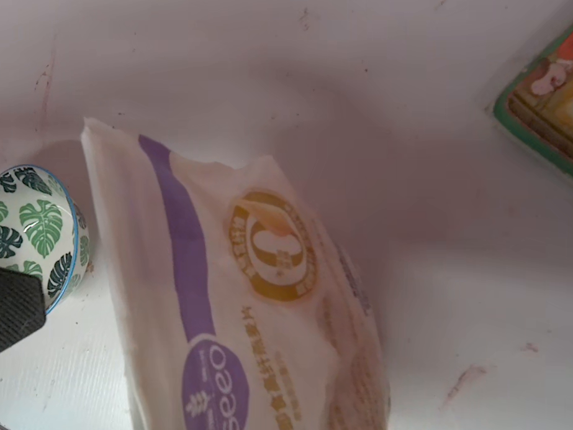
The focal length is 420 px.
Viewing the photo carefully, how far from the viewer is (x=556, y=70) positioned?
0.27 meters

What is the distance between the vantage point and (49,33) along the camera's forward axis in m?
0.38

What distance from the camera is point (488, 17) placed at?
0.29 meters

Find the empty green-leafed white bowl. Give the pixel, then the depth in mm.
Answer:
[25,229], 329 mm

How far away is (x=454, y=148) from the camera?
28.6 cm

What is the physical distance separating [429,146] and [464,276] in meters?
0.07

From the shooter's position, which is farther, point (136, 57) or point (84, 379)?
point (136, 57)

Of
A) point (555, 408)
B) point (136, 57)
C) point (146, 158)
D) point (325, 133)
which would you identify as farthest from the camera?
point (136, 57)

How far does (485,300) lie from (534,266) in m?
0.03

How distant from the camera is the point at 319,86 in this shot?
30.9cm

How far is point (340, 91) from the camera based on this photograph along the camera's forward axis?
30.5 centimetres

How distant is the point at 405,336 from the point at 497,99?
136 millimetres

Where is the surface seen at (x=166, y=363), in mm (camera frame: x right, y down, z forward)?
(-29, 34, 96)

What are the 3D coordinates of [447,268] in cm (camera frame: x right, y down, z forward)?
(8.6, 3.0, 27.7)

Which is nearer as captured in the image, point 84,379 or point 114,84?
point 84,379

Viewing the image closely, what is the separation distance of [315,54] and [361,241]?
0.407ft

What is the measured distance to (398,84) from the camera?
0.981 ft

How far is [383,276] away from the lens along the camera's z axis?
28.2 centimetres
